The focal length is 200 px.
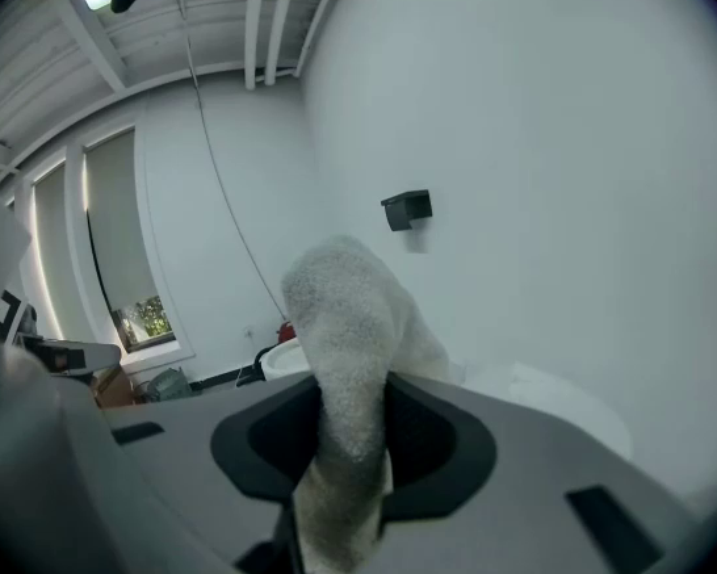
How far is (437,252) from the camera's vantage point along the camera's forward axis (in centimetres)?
71.6

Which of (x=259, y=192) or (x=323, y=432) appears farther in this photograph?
(x=259, y=192)

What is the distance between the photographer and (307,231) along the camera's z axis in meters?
1.59

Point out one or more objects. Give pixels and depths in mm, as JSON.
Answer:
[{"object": "pale fluffy cloth", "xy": [344, 357], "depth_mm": 96}]

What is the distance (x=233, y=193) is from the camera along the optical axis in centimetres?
130.8

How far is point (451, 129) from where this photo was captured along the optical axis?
1.557 feet

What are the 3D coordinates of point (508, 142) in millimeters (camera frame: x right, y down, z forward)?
(385, -362, 357)

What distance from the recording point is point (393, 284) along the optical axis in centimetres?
11.6

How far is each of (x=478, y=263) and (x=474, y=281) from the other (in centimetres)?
6.7

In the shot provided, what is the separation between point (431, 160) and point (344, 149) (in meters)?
0.68

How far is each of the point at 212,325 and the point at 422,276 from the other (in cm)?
164.3

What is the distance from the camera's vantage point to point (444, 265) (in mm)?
707

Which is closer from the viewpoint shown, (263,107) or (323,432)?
(323,432)

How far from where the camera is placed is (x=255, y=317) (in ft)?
5.10

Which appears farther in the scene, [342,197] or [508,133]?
[342,197]

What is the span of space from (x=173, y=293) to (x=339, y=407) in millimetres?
1868

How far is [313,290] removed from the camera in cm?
10.8

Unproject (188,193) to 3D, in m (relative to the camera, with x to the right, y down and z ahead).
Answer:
(-1.335, -0.716, 1.163)
